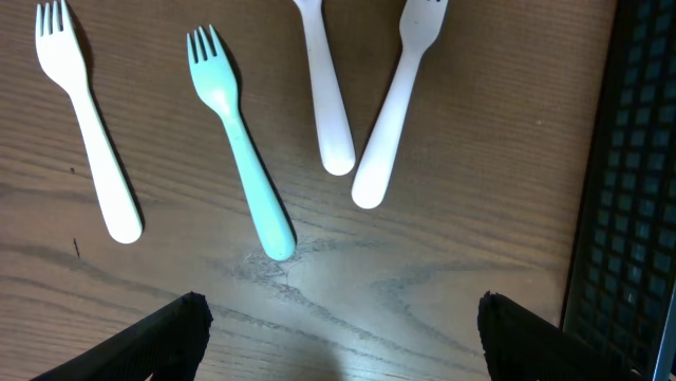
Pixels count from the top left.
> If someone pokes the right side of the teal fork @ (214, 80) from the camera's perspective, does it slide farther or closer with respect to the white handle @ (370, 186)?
Farther.
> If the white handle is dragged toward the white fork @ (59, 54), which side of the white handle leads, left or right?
Left.
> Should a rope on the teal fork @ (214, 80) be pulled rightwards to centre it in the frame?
Yes.
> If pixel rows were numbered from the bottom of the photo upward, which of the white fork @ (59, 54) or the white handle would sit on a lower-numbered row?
The white handle.
